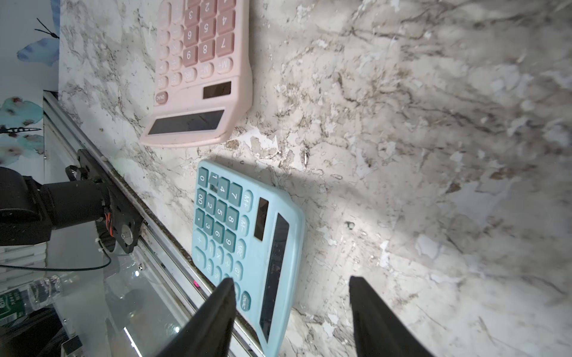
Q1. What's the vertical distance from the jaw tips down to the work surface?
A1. Approximately 73 mm.

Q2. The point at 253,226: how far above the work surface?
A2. Approximately 32 mm.

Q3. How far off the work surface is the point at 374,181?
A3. Approximately 0 mm.

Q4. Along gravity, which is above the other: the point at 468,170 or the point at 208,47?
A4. The point at 208,47.

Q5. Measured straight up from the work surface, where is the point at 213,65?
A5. Approximately 22 mm.

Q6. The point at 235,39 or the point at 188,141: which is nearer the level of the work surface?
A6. The point at 235,39.

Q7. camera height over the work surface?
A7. Approximately 149 mm.

